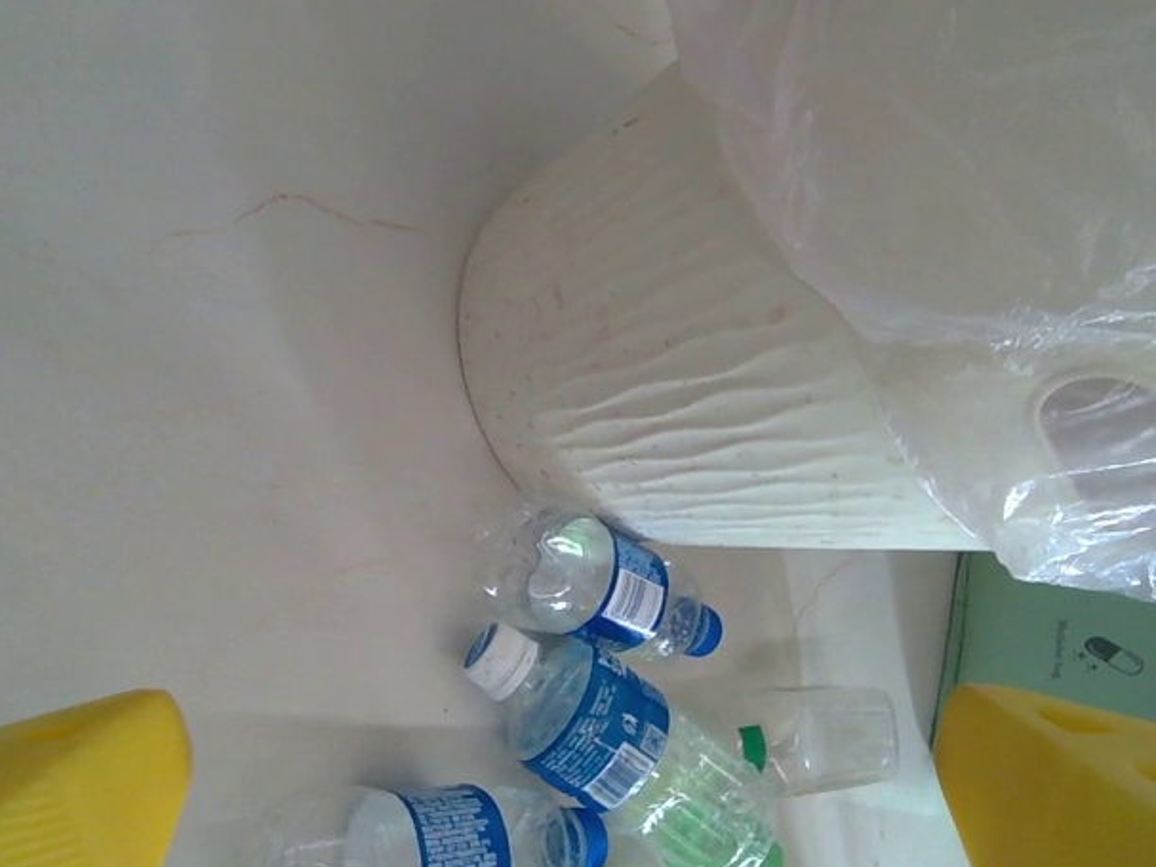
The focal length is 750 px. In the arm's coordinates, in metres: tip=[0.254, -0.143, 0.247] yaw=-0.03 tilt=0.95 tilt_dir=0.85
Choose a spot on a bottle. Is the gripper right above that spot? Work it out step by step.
Bottle: pixel (463, 845)
Spot straight below the gripper: (130, 662)
Offset right in the picture ≈ 0.108 m
Offset up in the picture ≈ -0.069 m
Picture right, in the arm's axes = (cos(yaw), sin(yaw)) = (cos(-0.03), sin(-0.03)) = (1.000, -0.030)
Picture up, in the arm's axes = (-sin(yaw), cos(yaw)) = (0.030, 1.000)
Move = offset right × picture right + offset up × picture up = 0.108 × (1.000, -0.030) + (-0.069) × (0.030, 1.000) = (0.106, -0.072) m
Goal = tip + move = (0.254, -0.143) + (0.106, -0.072) = (0.360, -0.215) m
Length of the move = √(0.106² + (-0.072)²) = 0.128 m
Lined up (within 0.02 m)? 0.128 ≥ 0.02, so no
